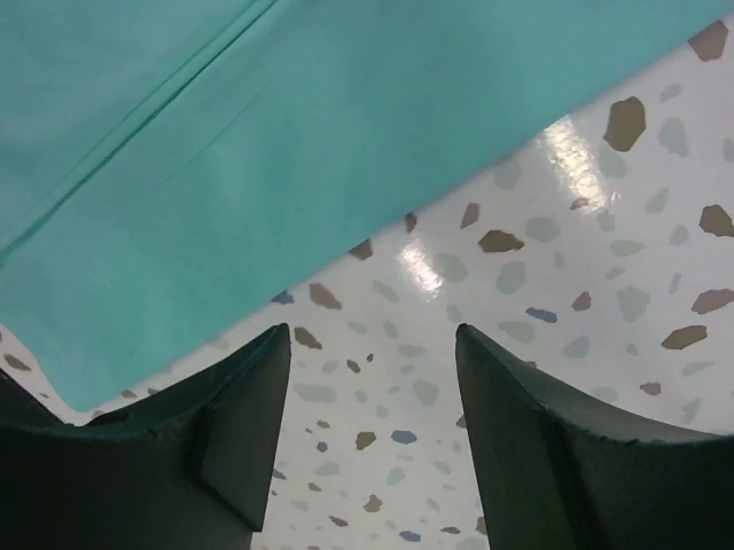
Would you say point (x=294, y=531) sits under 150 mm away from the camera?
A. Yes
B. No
B
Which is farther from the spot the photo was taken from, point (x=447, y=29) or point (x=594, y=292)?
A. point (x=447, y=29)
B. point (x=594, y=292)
B
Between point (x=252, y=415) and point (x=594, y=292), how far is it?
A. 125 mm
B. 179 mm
B
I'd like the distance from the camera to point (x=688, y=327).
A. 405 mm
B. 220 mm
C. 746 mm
B
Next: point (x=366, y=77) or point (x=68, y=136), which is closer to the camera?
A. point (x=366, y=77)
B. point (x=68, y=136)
A
